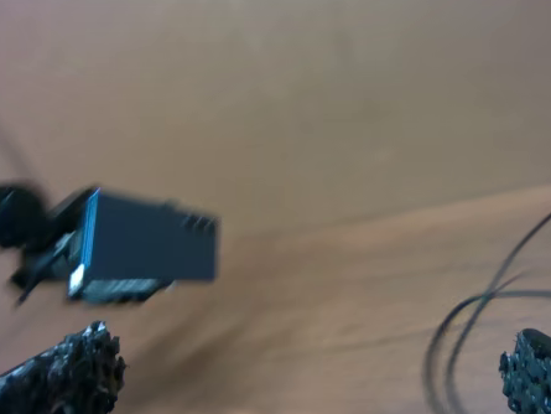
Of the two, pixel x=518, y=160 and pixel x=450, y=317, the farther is pixel x=518, y=160.
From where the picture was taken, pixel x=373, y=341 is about 46.9 centimeters away.
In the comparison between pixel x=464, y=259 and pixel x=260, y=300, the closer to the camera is pixel x=464, y=259.
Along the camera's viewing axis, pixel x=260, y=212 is 79.6 centimeters out.
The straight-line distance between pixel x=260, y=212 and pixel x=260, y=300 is 20.4 centimeters.
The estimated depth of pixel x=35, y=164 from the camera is 98.0 centimeters.
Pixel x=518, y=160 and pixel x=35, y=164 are 100.1 centimeters apart.
